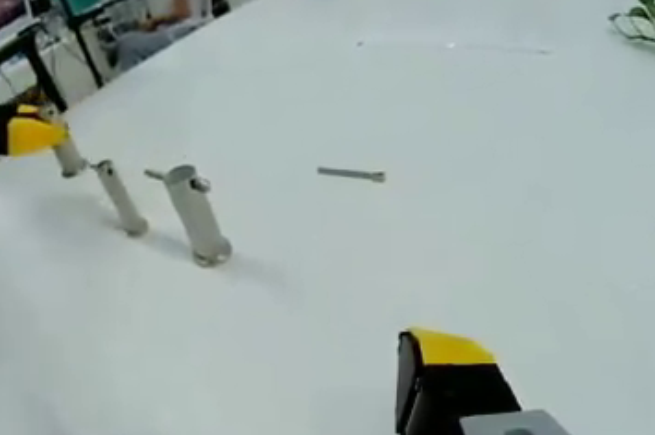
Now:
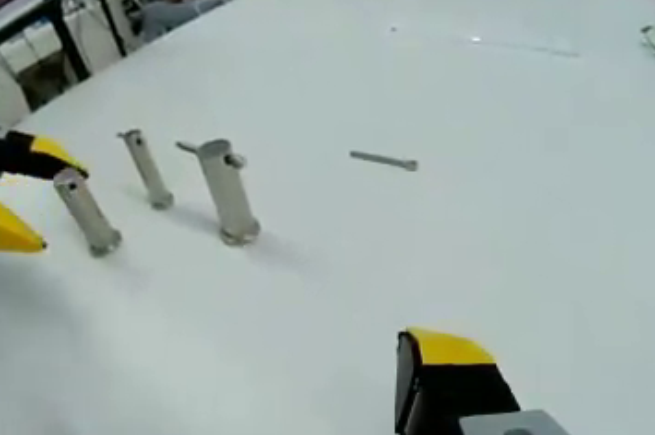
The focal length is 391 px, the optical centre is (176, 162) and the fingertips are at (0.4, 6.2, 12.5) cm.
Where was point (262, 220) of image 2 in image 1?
[232, 240]
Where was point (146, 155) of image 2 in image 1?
[118, 185]
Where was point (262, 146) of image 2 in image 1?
[231, 169]
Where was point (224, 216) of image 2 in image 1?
[194, 239]
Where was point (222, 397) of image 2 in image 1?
[202, 413]
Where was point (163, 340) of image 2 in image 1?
[142, 361]
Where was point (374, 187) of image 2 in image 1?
[343, 201]
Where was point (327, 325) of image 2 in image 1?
[303, 338]
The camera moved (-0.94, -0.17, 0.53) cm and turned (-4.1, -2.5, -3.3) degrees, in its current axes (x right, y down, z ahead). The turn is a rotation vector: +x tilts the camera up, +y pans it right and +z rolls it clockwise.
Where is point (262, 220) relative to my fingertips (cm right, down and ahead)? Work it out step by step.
Match in image 1: (232, 240)
Lens distortion: too large to triangulate
Depth by eye ≈ 24.8 cm
Right of the camera = (x - centre x) · depth / focal length = (262 - 176) · 24.8 / 391 = 5.5 cm
Down from the camera = (y - centre y) · depth / focal length = (220 - 162) · 24.8 / 391 = 3.7 cm
Offset = (right, down, depth) - fingertips = (5.5, 3.7, 24.8) - (0.4, 6.2, 12.5) = (5.1, -2.5, 12.3) cm
Between the fingers? no
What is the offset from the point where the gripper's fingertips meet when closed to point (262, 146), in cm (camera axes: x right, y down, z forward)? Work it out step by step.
Match in image 1: (231, 169)
Lens distortion: too large to triangulate
Depth by eye ≈ 32.0 cm
Right of the camera ≈ 7.2 cm
Down from the camera ≈ -1.4 cm
Offset = (right, down, depth) - fingertips = (7.2, -1.4, 32.0) - (0.4, 6.2, 12.5) = (6.8, -7.6, 19.5) cm
Between the fingers? no
